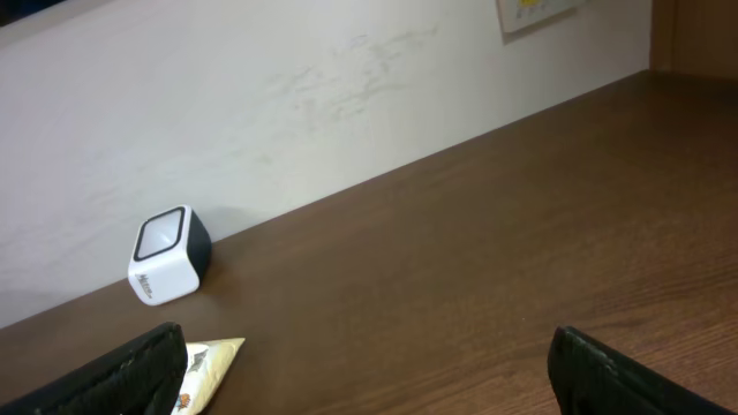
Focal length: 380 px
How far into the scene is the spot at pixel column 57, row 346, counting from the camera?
52.5cm.
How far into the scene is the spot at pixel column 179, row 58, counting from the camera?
52.5cm.
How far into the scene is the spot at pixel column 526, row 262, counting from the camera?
34.9cm.
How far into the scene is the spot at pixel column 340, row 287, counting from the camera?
41.6cm.
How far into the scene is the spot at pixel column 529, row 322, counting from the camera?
29.2cm.
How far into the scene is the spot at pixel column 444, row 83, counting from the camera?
59.9cm.
